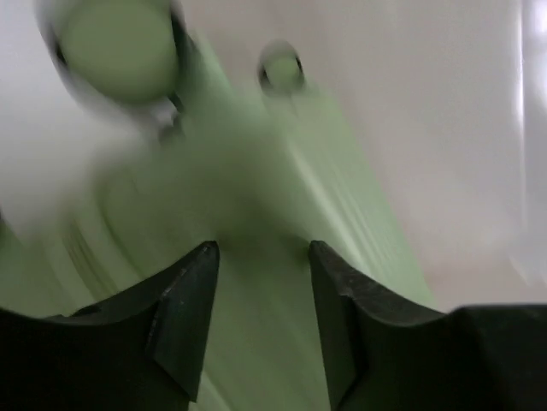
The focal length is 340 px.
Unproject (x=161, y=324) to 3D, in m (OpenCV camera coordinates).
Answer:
(-0.027, 0.028, 0.079)

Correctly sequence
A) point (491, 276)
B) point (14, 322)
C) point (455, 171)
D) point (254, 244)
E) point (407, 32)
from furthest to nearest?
1. point (491, 276)
2. point (455, 171)
3. point (407, 32)
4. point (254, 244)
5. point (14, 322)

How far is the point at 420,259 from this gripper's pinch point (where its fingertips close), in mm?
851

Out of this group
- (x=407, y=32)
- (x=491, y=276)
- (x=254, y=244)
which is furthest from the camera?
(x=491, y=276)

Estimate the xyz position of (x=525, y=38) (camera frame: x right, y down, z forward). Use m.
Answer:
(0.409, -0.275, 0.539)

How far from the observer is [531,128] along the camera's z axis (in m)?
0.64

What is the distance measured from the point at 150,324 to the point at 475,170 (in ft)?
2.59

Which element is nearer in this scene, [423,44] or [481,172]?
[423,44]

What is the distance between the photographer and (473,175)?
0.71 m

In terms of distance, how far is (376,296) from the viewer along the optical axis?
0.08 meters

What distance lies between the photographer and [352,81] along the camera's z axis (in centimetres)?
58.6

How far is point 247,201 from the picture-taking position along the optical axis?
0.14 meters

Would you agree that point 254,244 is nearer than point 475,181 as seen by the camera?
Yes

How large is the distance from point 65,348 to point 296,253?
0.349 feet

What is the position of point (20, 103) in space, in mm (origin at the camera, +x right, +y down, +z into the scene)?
(-198, -80, 257)

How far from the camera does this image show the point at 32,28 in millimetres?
300

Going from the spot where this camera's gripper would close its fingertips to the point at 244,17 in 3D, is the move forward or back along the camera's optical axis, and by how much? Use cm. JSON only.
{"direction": "forward", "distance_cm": 37.3}

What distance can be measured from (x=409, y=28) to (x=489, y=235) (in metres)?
0.57

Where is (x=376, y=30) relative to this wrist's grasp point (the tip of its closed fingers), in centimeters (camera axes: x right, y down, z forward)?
(17.0, -30.0, 38.3)

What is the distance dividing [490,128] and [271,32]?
458 millimetres

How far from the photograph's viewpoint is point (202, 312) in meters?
0.12

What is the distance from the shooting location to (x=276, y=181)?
142 mm

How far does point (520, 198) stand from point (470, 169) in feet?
0.55

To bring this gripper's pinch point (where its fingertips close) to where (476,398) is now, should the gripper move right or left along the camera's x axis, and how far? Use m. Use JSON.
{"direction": "right", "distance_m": 0.026}

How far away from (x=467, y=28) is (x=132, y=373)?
0.66m

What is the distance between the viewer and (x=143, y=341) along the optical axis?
0.07 m

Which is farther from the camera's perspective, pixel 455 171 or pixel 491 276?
pixel 491 276
